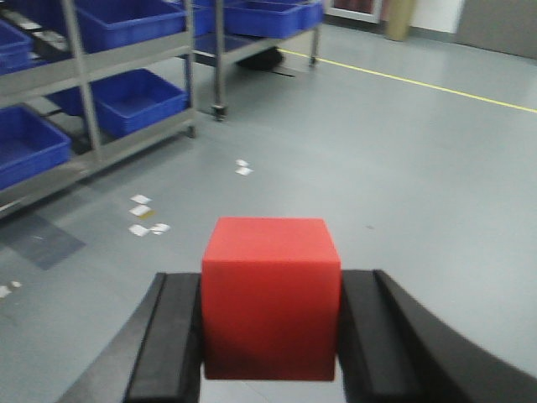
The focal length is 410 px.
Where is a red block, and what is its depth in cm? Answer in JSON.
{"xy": [271, 270], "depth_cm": 10.3}
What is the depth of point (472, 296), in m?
1.444
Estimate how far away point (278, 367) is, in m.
0.113
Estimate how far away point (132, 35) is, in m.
1.677
